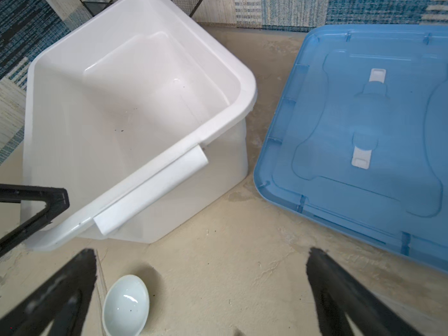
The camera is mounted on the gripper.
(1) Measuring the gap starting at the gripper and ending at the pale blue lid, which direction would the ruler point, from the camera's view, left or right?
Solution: right
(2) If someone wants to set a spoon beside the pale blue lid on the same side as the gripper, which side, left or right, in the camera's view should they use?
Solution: left
